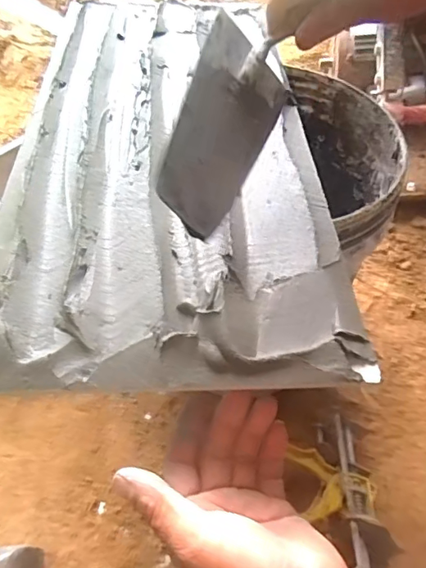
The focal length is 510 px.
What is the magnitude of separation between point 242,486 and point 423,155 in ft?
3.193

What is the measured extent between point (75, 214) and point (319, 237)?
0.191m

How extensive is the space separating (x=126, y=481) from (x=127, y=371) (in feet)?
0.202

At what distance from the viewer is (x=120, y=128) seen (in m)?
0.491

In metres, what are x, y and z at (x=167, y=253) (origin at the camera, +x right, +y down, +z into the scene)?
(-0.034, -0.023, 0.378)

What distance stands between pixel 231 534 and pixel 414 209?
33.07 inches

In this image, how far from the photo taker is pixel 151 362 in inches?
12.61

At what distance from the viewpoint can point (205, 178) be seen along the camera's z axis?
0.316 m

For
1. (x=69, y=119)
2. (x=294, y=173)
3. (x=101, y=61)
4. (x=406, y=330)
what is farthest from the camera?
(x=406, y=330)

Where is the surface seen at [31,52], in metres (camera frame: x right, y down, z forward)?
(-0.588, -0.749, 1.559)

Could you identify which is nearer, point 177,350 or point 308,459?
point 177,350

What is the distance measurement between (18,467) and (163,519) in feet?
1.523

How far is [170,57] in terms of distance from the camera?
22.80 inches

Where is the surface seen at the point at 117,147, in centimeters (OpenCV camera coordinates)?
(-9.1, -13.0, 46.8)

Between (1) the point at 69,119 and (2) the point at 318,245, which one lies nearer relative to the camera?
(2) the point at 318,245

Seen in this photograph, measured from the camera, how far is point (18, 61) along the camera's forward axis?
153.8 cm

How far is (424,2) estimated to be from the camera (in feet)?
1.042

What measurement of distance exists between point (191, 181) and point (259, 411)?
0.162 m

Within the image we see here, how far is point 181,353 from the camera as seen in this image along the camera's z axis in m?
0.322

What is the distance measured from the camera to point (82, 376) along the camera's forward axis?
1.036ft

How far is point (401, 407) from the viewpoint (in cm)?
71.9

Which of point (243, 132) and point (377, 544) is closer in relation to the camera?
point (243, 132)

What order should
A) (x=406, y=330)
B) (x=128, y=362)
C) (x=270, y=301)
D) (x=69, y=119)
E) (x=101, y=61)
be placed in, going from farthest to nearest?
1. (x=406, y=330)
2. (x=101, y=61)
3. (x=69, y=119)
4. (x=270, y=301)
5. (x=128, y=362)
